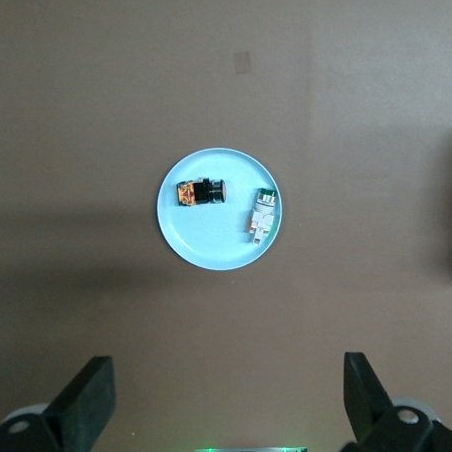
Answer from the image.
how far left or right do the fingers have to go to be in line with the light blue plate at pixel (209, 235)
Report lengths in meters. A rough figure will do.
I'd say 0.06 meters left.
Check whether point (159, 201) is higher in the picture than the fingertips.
Yes.
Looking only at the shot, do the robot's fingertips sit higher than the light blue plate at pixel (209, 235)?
No.
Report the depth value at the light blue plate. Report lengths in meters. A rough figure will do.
About 0.59 meters.
